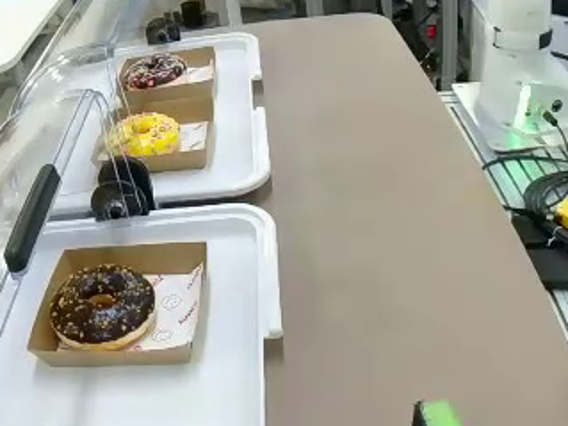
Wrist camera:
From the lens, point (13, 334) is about 54.6 cm away.
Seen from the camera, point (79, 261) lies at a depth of 58.6 cm.
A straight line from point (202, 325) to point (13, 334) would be 17.7 cm long.
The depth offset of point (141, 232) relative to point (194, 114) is -21.3 cm.
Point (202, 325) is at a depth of 54.1 cm.
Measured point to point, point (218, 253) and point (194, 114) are 28.6 cm apart.
